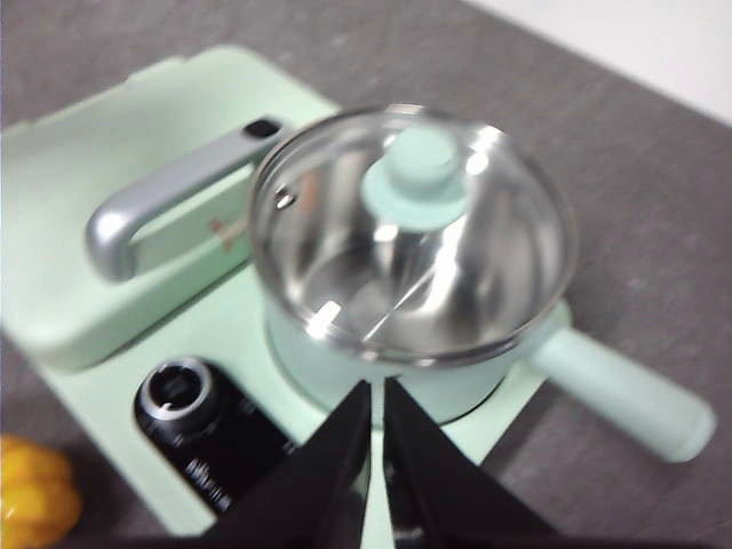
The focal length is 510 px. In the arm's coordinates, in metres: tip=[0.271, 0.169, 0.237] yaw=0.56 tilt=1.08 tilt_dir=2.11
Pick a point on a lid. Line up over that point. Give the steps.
Lid: pixel (399, 246)
Where the gripper would land: below the image
Error right in the image: about 0.018 m
Error up in the image: about 0.149 m
Image right, in the arm's axes = (cos(yaw), sin(yaw)) = (cos(0.56), sin(0.56)) = (0.847, 0.531)
Image up, in the arm's axes = (-sin(yaw), cos(yaw)) = (-0.531, 0.847)
Move = error right * image right + error up * image up = 0.018 * (0.847, 0.531) + 0.149 * (-0.531, 0.847) = (-0.064, 0.136) m
New position = tip + move = (0.271, 0.169) + (-0.064, 0.136) = (0.207, 0.305) m
Length of the move = sqrt((-0.064)^2 + 0.136^2) = 0.150 m
Lined up before the move (within 0.02 m)? 0.150 >= 0.02, so no
